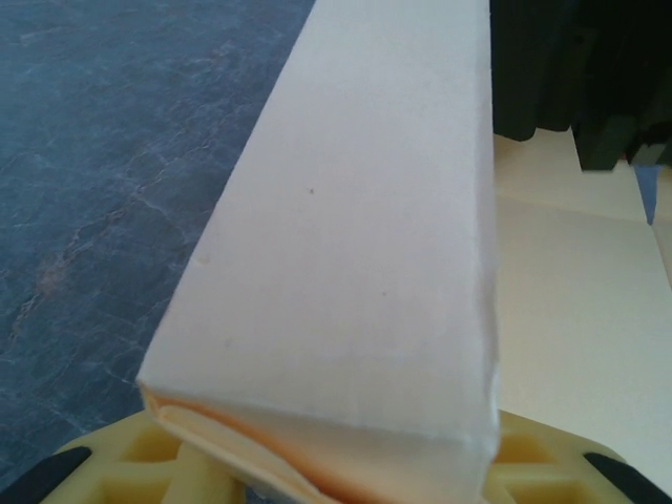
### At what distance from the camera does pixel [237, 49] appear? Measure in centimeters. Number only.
35.6

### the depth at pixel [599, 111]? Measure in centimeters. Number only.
12.4

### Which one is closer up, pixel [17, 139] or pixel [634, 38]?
pixel [634, 38]

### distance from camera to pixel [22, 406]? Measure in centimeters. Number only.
15.0

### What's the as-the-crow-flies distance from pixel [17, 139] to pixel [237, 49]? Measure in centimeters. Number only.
19.5

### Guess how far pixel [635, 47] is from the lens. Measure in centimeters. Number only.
11.2

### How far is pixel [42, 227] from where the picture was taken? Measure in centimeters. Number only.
19.8

